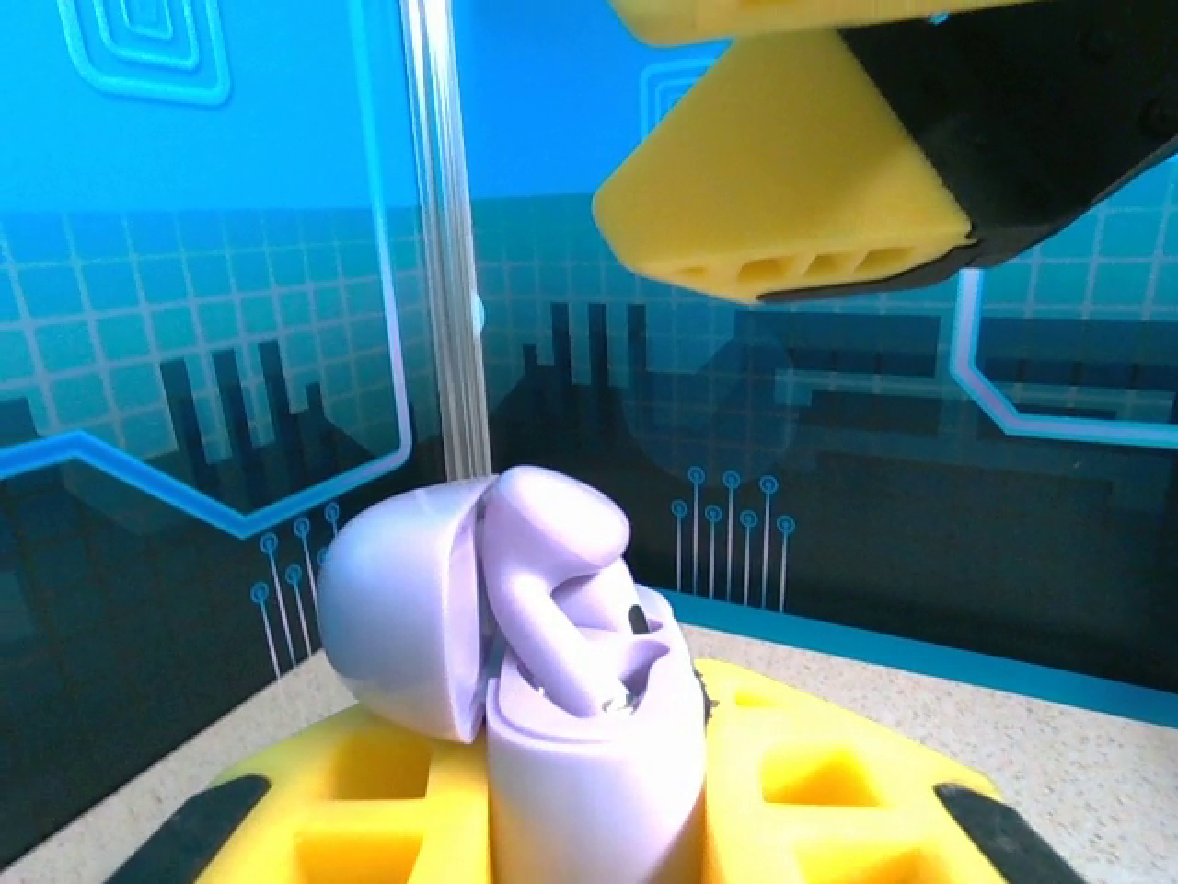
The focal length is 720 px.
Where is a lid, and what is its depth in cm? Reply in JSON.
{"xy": [396, 617], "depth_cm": 6.0}
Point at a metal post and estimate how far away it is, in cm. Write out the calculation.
Pixel: (440, 238)
Opposite edges: (421, 241), (471, 236)
Apparent size = √((471 - 421)² + (241 - 236)²) = 50 px
Actual size ≈ 5.2 cm
Depth = focal length × actual size / apparent size = 720 × 5.2 / 50 = 74.9 cm
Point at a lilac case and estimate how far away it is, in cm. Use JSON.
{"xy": [589, 776], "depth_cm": 5.6}
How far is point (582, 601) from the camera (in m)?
0.076
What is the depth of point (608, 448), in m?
0.762
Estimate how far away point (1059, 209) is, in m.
0.122
